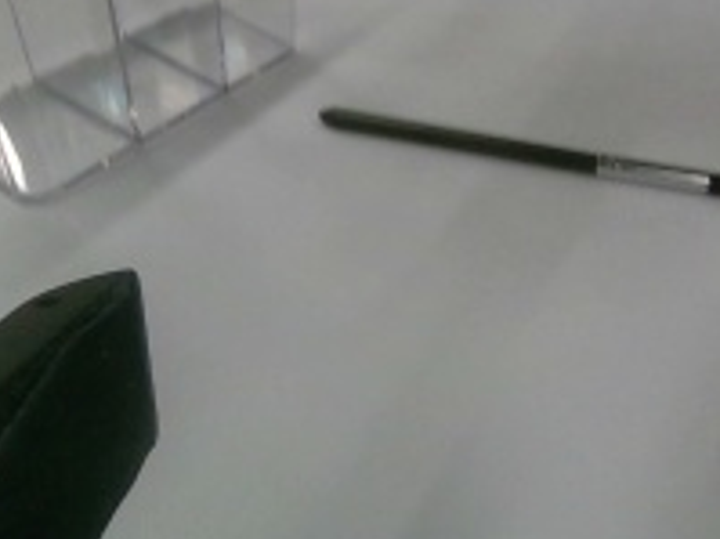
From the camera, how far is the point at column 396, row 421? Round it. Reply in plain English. The scene depth at the point at column 396, row 421 is 21 centimeters.
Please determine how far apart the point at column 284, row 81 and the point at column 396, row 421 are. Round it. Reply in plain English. The 3D distance between the point at column 284, row 81 and the point at column 396, row 421 comes to 16 centimeters.
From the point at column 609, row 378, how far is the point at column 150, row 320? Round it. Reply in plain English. Between the point at column 609, row 378 and the point at column 150, row 320, the distance is 13 centimeters.
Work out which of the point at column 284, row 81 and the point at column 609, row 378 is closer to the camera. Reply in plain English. Between the point at column 609, row 378 and the point at column 284, row 81, the nearer to the camera turns out to be the point at column 609, row 378.
